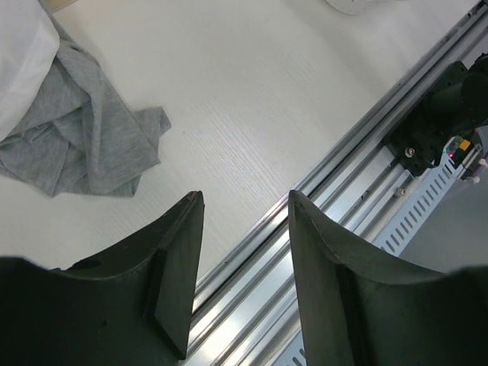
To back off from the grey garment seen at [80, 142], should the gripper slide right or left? right
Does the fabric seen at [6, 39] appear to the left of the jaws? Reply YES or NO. YES
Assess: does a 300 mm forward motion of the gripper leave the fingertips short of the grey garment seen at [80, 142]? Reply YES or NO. NO
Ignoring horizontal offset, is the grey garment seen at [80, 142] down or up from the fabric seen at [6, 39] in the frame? down
